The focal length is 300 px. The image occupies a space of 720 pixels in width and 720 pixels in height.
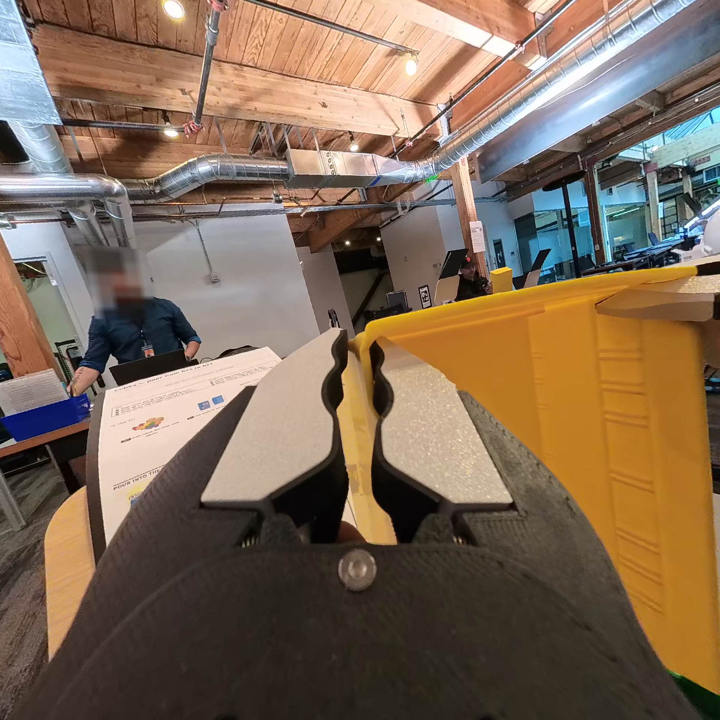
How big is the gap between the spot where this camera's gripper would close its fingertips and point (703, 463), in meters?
0.220

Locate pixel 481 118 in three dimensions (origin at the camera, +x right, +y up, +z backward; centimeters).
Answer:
(139.1, 277.1, -346.4)

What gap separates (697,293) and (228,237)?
5044mm

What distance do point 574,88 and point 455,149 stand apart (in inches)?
49.43

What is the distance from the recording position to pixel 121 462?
1.214ft

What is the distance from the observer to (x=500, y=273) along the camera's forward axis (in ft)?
7.928

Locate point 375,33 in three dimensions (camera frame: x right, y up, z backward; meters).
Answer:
(0.144, 2.958, -2.738)

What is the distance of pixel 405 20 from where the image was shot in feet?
8.779

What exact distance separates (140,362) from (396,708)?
1794 millimetres

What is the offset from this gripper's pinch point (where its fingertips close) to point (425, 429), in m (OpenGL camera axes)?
(0.017, -0.028, 0.063)

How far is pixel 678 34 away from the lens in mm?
2609

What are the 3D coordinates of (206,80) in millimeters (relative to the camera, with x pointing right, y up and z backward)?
(-1041, 1892, -2047)

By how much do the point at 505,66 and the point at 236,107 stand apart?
2.995m

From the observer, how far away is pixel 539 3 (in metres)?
2.876

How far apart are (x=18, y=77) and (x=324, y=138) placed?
10.844ft

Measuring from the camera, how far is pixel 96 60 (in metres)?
2.136

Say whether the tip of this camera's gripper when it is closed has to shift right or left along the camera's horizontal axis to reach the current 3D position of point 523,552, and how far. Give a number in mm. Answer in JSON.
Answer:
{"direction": "right", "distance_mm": 29}

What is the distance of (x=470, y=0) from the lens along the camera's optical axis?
7.992 feet

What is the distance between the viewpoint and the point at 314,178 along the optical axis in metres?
3.355

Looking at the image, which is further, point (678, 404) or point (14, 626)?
point (14, 626)

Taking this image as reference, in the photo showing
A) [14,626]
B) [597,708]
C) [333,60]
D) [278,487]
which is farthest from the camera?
[333,60]

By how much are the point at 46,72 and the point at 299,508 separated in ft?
11.208

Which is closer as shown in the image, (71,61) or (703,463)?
(703,463)

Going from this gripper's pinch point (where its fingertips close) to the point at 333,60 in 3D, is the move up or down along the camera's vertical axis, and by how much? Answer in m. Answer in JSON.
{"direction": "up", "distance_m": 2.850}

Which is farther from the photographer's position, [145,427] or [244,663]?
[145,427]

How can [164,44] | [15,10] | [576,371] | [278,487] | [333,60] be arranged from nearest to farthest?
[278,487] < [576,371] < [15,10] < [164,44] < [333,60]

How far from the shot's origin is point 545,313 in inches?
8.74
